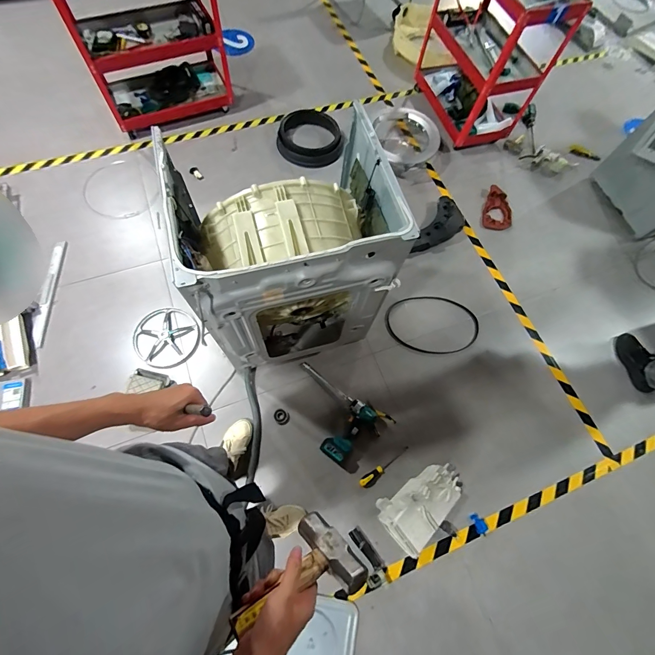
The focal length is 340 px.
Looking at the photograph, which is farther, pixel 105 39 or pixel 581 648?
pixel 105 39

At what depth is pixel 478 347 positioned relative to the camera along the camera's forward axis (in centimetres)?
153.4

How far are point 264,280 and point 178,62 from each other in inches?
69.09

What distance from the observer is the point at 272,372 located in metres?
1.439

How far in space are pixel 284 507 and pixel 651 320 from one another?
6.295ft

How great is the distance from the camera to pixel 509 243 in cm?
177.7

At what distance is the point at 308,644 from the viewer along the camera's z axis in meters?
1.095

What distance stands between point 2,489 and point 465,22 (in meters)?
2.521

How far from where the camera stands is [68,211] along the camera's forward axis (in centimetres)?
165.4

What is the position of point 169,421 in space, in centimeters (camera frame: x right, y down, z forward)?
(-22.5, 13.4, 47.9)

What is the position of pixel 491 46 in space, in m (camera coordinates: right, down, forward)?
(0.853, -1.467, 1.759)

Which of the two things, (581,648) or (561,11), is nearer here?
(581,648)

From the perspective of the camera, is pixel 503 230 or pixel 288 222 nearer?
pixel 288 222

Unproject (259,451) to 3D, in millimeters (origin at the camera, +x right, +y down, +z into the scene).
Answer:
(-267, 492, 1333)

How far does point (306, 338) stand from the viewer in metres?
1.540

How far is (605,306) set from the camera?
168.3cm

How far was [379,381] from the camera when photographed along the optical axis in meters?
1.476

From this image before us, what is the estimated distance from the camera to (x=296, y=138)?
1.899 m

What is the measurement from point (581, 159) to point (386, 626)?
2.575m

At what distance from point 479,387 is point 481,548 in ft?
1.984

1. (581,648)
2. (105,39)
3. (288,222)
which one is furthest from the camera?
(105,39)

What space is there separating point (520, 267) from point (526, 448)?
2.959 ft

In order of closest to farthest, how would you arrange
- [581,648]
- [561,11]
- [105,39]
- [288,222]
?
[288,222], [581,648], [561,11], [105,39]
